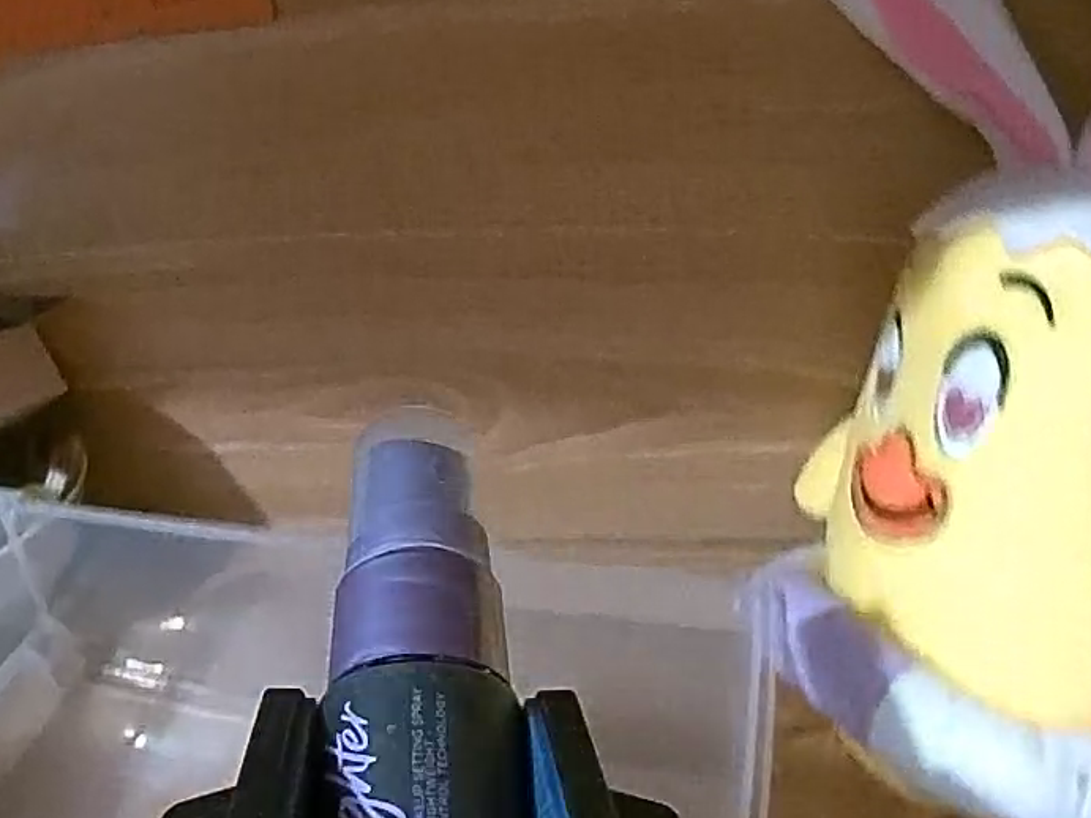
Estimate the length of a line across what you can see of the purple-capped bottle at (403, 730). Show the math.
Actual size ≈ 2.3 cm
Edges: (322, 730), (524, 730)
Apparent size = 524 - 322 = 202 px
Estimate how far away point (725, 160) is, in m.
0.30
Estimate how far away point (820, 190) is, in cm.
29.3
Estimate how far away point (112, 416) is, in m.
0.40
